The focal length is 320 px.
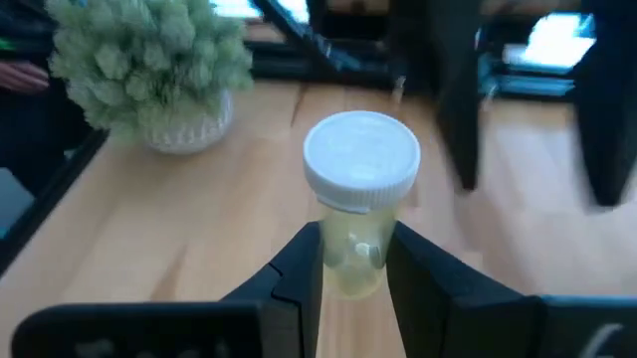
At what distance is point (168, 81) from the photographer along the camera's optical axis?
24.3cm

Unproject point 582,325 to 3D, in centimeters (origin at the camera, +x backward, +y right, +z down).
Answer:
(-3.6, 2.9, 1.6)

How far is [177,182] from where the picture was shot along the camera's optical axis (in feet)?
0.971

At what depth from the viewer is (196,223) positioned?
26.9cm

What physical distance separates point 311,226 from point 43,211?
0.290 meters

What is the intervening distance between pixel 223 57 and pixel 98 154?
0.169 meters

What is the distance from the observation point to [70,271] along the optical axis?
237mm

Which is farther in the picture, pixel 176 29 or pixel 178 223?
pixel 178 223

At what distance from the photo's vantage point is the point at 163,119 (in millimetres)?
249

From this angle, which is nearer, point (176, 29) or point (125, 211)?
point (176, 29)

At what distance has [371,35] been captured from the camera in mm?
148

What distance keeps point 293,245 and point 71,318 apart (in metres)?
0.055

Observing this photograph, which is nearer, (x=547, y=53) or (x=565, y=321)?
(x=565, y=321)

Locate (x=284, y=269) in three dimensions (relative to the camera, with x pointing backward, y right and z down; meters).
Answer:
(-0.071, -0.009, 0.020)

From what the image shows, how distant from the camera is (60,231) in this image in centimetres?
25.8

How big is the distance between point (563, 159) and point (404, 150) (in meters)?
0.353

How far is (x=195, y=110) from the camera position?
0.856 ft

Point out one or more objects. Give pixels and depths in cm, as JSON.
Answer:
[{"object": "pale yellow medicine bottle", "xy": [357, 213], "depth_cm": 7.7}, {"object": "white cap", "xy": [360, 160], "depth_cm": 7.4}]
